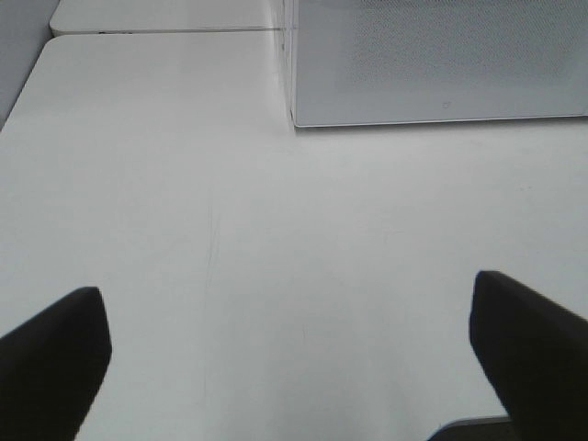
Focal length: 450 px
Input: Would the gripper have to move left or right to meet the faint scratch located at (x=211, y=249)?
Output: Left
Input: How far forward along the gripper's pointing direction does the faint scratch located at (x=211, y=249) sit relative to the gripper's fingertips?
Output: 30.5 cm
